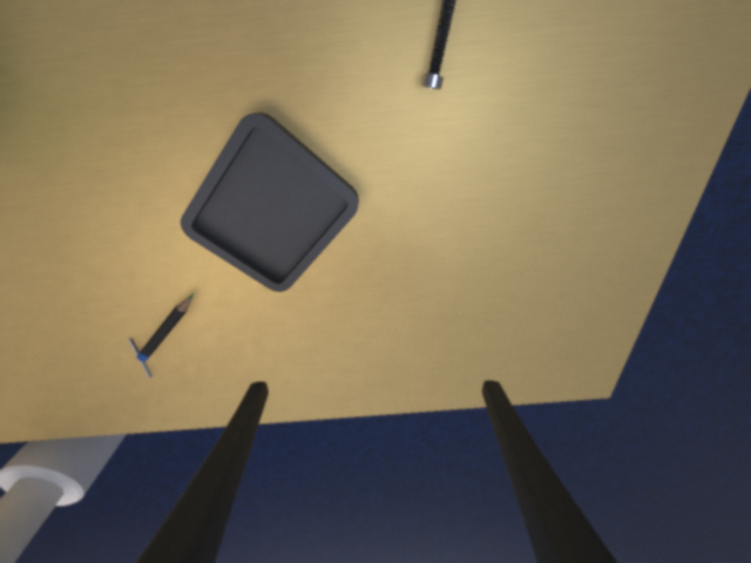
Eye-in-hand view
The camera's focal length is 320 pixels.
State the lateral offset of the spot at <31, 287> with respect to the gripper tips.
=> Left 28.2 cm
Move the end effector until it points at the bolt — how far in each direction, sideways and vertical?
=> Right 3.6 cm and up 13.7 cm
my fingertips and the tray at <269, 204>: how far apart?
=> 15.2 cm
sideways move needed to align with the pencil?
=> Left 18.2 cm
